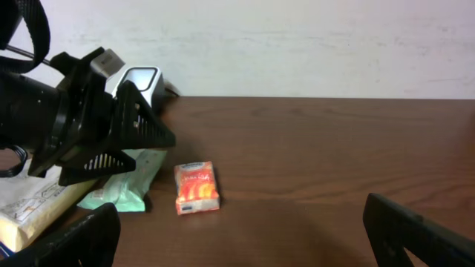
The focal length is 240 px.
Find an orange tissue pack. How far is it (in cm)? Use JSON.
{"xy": [198, 196], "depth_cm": 28.8}
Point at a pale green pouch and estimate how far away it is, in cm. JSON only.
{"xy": [124, 190], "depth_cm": 29.1}
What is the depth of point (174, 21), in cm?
53.4
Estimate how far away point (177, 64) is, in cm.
58.4
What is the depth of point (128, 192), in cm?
29.1
